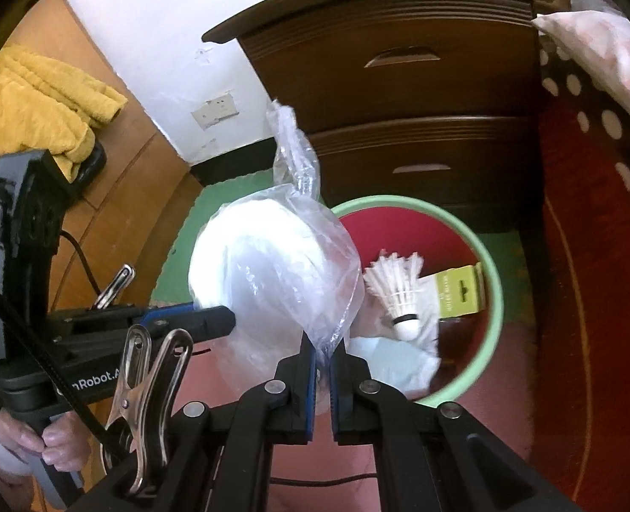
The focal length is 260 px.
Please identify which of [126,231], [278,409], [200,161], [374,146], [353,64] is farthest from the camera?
[200,161]

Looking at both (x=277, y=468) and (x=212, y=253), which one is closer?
(x=212, y=253)

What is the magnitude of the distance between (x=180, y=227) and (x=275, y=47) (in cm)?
87.7

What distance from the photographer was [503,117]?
27.1 centimetres

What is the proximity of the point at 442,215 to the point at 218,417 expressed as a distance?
0.285 m

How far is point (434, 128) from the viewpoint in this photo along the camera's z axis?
1.073 feet

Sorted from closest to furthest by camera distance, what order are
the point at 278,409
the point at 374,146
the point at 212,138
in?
the point at 278,409
the point at 374,146
the point at 212,138

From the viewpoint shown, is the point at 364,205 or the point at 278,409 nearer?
the point at 278,409

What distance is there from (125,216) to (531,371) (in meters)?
1.156

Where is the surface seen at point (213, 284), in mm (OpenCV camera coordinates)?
(-63, 17, 151)

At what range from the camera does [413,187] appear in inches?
17.50

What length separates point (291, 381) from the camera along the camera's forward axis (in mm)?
82

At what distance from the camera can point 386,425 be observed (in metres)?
0.058

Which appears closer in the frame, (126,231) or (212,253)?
(212,253)

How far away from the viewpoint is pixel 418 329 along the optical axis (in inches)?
9.45

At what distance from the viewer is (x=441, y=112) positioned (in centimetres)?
30.5

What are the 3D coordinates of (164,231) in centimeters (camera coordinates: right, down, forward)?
(-58.2, -10.0, 88.6)

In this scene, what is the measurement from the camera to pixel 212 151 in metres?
0.908

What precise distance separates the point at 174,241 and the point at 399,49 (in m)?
0.983

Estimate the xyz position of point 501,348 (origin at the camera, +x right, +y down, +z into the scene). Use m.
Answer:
(0.341, 0.166, 0.366)

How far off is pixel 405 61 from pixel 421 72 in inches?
1.03

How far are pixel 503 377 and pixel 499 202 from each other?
333mm

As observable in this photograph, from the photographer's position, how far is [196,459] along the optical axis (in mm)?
48
